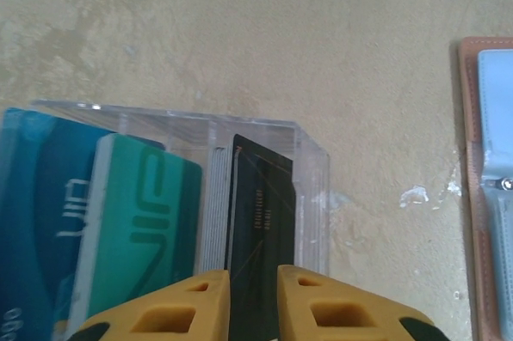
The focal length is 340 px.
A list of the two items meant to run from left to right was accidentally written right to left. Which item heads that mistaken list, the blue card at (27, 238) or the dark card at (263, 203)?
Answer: The dark card
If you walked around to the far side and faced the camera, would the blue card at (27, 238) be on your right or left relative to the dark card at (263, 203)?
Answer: Right
